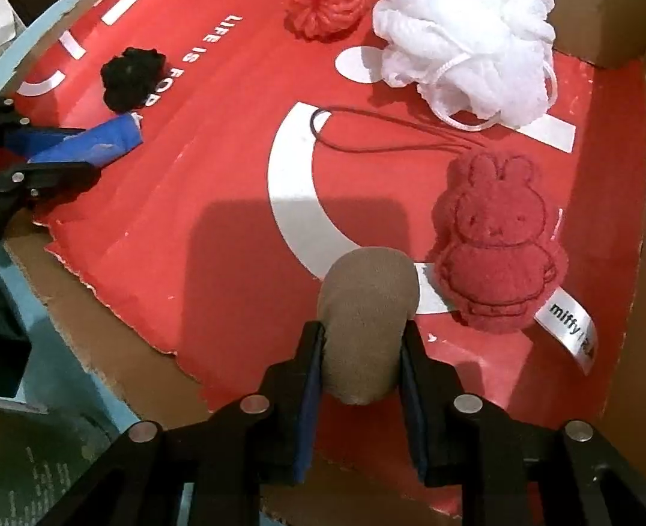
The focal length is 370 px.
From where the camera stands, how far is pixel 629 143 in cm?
12.4

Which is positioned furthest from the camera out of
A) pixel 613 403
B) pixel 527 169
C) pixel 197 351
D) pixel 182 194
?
pixel 182 194

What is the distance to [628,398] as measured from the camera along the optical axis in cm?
7.4

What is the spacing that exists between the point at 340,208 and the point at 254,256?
0.04 meters

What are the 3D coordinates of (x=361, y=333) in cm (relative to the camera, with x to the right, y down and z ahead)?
(1.1, 2.0, 10.4)

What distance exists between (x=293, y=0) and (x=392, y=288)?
165mm

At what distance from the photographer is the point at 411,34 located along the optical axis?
12.8 cm

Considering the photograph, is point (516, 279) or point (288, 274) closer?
point (516, 279)

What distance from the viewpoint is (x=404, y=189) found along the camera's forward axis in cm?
15.3

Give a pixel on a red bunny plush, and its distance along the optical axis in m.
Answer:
[498, 253], 0.109 m

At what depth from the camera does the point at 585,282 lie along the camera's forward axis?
11.9cm

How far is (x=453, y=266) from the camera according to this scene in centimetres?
12.0

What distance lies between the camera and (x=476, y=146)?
15.5cm

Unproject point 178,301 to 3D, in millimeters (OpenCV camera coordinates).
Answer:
(-62, 17, 150)

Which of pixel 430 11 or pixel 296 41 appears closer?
pixel 430 11

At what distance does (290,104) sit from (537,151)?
0.13 m

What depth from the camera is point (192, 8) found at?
0.22m

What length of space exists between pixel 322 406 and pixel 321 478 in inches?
1.10
